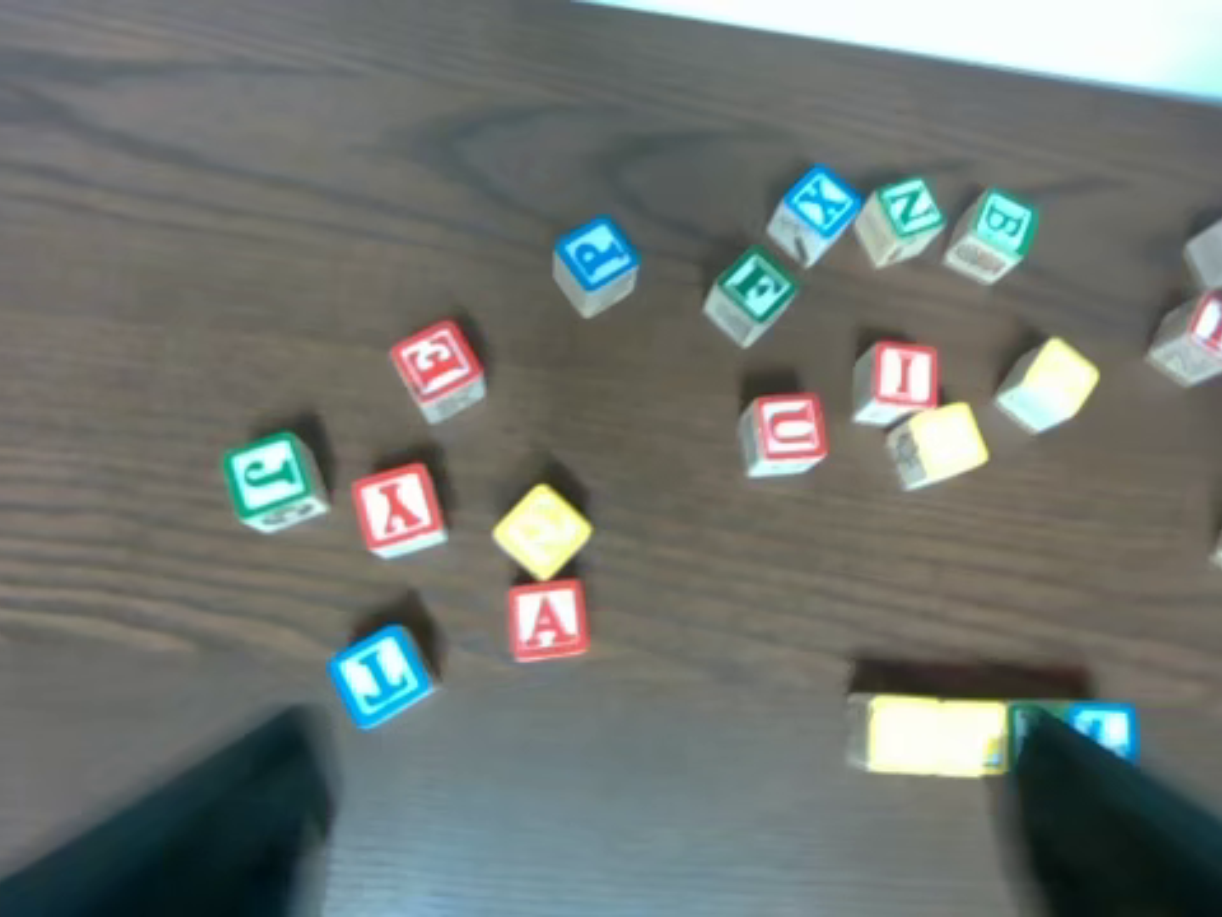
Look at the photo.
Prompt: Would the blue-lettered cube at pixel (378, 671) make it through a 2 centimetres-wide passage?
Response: no

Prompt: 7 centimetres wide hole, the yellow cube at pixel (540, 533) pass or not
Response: yes

